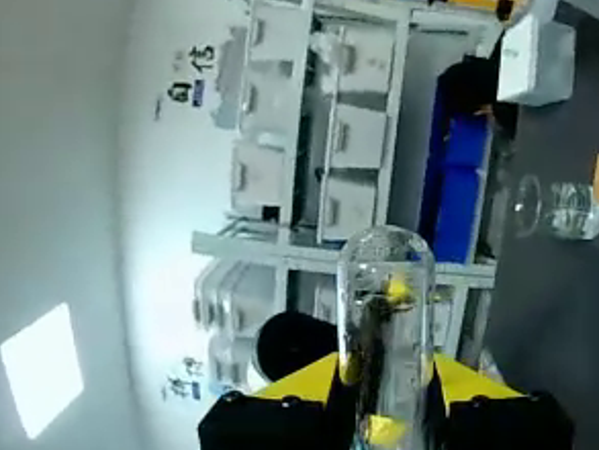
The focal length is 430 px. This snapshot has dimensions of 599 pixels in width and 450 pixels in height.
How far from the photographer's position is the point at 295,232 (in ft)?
7.453

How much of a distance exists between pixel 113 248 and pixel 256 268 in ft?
3.745

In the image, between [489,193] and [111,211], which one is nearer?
[489,193]

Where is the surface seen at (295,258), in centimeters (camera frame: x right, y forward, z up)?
(-2.0, 195.1, -15.1)

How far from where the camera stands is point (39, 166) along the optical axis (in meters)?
1.933

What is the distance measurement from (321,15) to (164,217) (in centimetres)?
151.9

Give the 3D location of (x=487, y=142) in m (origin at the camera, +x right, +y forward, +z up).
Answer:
(0.772, 1.642, 0.344)

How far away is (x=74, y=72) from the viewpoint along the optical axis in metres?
2.048

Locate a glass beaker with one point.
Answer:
[555, 209]

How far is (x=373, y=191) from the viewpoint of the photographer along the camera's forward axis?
71.62 inches

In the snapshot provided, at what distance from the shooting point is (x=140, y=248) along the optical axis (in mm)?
2720

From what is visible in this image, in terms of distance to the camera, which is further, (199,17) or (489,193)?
(199,17)

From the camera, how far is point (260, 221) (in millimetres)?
2334

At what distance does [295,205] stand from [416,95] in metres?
0.888

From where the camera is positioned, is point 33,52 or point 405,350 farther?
point 33,52

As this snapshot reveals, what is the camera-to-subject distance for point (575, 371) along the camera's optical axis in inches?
14.97

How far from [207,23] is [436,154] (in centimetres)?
153.5

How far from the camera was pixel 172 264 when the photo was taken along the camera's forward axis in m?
2.695
